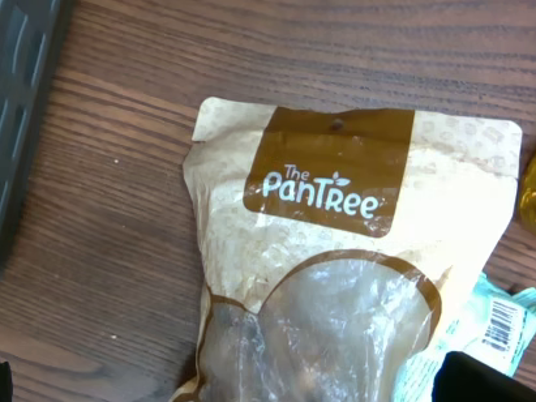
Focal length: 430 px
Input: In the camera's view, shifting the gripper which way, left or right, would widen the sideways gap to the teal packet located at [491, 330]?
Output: left
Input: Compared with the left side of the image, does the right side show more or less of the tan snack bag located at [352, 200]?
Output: more
